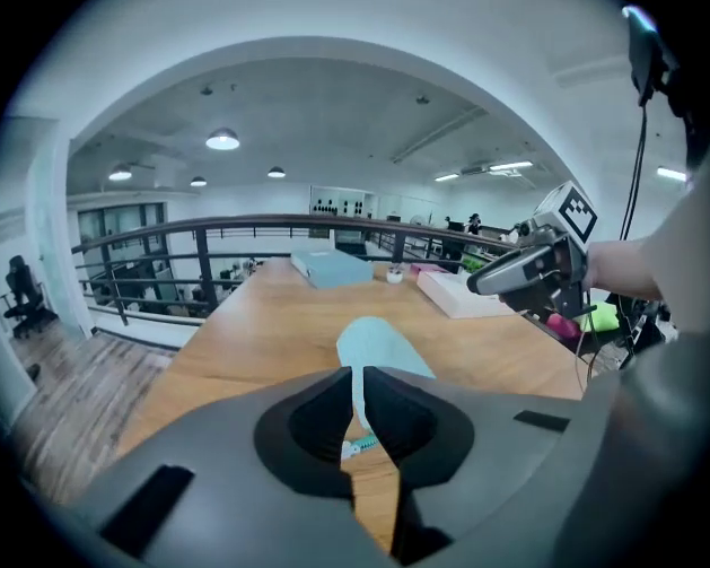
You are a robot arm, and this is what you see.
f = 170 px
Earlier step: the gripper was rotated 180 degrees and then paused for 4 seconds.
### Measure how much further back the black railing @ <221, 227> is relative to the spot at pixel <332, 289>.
Depth difference is 27.7 cm.

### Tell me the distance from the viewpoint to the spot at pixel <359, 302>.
Somewhere near 50.3 cm.

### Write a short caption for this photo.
Two grippers at a wooden table

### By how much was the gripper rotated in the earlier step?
The gripper was rotated 180 degrees.

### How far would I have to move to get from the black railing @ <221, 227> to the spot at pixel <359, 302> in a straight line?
Looks like 95.5 cm.

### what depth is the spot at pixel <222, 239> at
Close to 574.1 cm.

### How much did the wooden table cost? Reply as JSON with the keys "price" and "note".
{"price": null, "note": "The photo doesn't show what the table cost."}

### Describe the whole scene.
A gripper reaches over a wooden table that holds a light blue item, some boxes and a small potted plant. On the right, a person's arm extends toward another gripper with a black-and-white marker on it. Behind the table, a dark railing overlooks a large, bright indoor space with ceiling lamps.

